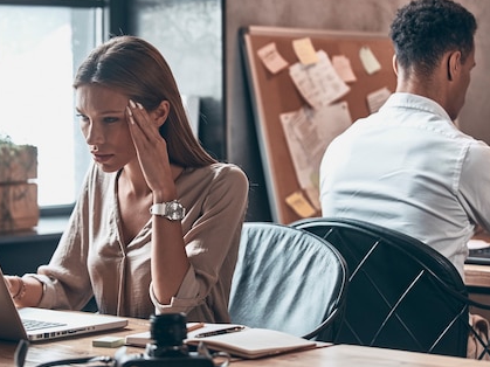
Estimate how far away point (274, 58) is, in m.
4.29
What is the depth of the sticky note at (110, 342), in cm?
205.7
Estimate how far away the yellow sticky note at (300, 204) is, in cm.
431.6
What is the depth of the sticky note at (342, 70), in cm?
451.2
